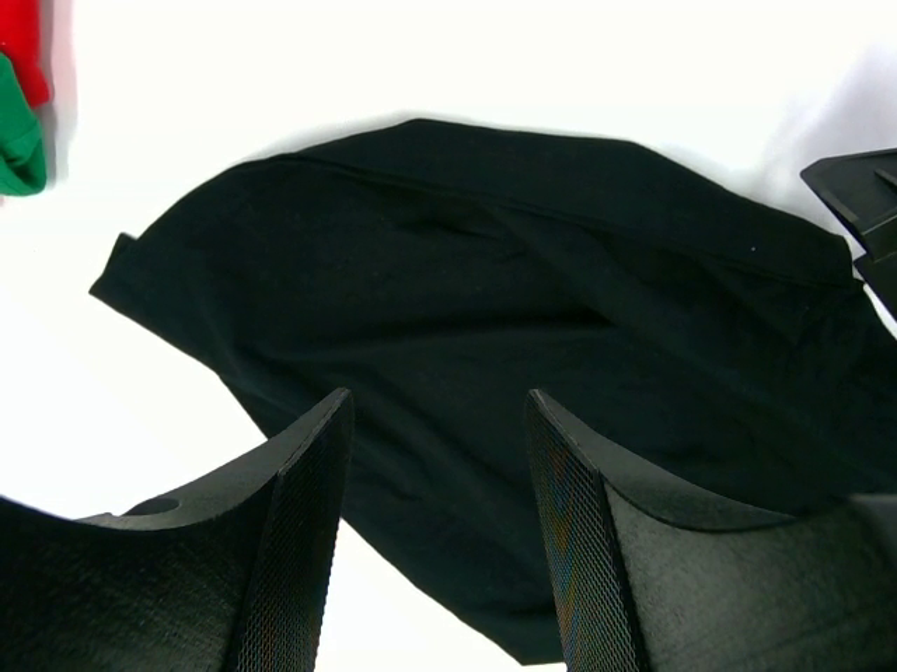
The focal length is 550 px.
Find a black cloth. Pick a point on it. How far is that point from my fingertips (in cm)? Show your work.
Where the fingertips would meet: at (437, 406), depth: about 14.9 cm
Black cloth: at (437, 269), depth: about 31.6 cm
Forward = object depth - fingertip depth = 31.6 - 14.9 = 16.7 cm
Right of the fingertips: about -0.3 cm
Down from the fingertips: about -5.8 cm
Total distance = sqrt(forward^2 + right^2 + down^2) = sqrt(16.7^2 + (-0.3)^2 + (-5.8)^2) = 17.7 cm
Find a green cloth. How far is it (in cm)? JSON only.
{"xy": [23, 161], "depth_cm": 27.1}
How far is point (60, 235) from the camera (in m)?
0.300
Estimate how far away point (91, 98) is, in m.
0.285
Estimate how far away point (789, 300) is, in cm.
31.9
